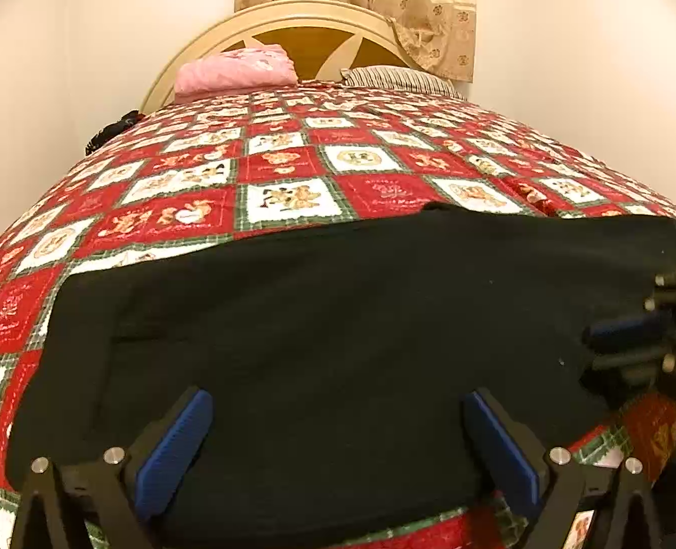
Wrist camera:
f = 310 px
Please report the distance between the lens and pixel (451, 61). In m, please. 1.50 metres.
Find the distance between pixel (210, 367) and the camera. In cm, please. 11 centimetres.
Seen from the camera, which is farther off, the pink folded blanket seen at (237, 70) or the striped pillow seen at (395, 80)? The striped pillow.
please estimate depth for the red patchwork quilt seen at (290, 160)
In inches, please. 13 inches.
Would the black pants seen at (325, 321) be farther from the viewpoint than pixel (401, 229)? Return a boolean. False
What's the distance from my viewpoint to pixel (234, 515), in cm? 7 centimetres.
